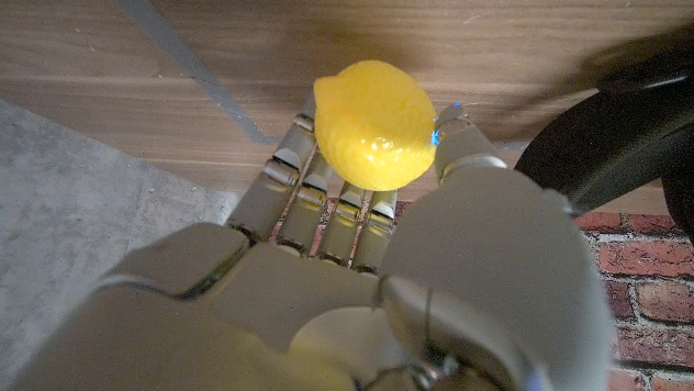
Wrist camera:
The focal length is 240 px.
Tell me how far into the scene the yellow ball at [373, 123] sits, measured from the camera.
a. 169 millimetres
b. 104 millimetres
b.
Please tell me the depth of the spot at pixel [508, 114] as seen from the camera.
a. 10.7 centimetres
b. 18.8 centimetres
b.
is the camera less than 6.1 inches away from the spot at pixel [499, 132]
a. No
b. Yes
a.
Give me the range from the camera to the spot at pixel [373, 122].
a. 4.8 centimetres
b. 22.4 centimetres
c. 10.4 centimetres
c.
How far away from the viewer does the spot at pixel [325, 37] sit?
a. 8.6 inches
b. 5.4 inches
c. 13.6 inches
b.
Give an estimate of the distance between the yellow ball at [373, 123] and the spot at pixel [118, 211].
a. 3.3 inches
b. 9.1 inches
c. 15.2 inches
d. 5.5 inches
c.
